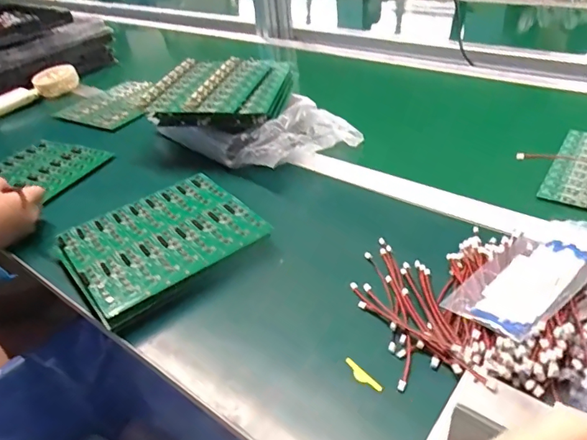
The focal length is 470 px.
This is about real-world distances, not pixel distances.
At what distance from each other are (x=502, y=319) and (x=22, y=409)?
60.5 cm

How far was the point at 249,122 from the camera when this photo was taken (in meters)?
0.659

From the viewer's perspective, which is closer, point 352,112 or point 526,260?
point 526,260

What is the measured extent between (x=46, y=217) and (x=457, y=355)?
538 mm

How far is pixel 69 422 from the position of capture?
0.675 m

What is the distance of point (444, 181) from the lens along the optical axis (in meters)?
1.464

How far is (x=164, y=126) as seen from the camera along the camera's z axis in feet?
2.263

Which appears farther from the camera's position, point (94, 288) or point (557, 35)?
point (557, 35)

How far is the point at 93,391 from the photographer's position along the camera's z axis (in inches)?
26.96

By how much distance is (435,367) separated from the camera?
0.403 metres

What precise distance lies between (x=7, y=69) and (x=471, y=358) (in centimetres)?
96.8

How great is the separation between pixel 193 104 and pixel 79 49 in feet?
1.829

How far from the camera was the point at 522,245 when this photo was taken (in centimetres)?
46.1

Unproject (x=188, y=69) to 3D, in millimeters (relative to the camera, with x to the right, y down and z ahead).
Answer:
(-174, -250, 783)

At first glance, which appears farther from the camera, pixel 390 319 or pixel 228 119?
pixel 228 119

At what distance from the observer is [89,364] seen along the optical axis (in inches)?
26.55

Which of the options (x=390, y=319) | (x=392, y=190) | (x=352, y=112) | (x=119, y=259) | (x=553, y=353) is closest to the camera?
(x=553, y=353)

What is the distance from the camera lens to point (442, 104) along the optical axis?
1.355 metres

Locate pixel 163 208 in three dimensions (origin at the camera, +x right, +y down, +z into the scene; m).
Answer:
(-0.158, -0.014, 0.573)

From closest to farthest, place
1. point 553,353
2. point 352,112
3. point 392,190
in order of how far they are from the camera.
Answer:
point 553,353
point 392,190
point 352,112

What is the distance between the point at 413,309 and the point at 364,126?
996mm

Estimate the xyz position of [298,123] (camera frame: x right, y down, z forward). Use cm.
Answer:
(0.6, -13.4, 65.3)
